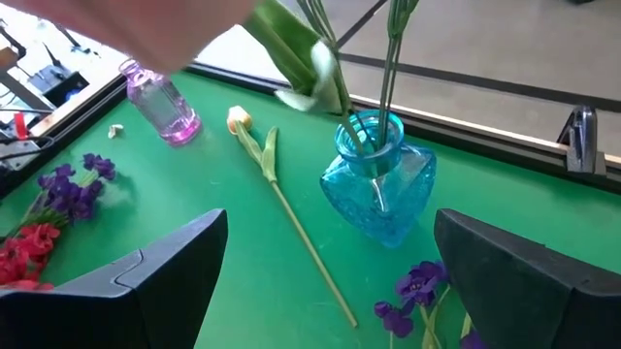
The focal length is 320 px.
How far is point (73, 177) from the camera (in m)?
0.513
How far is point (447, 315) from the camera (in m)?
0.240
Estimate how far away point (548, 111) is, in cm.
131.3
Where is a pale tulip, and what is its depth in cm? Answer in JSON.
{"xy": [241, 117], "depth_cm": 43.1}
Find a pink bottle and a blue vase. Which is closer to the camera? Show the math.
Pink bottle: pixel (159, 102), depth ≈ 42.9 cm
Blue vase: pixel (382, 189), depth ≈ 21.4 cm
Compare the depths: 21.4 < 42.9
Answer: blue vase
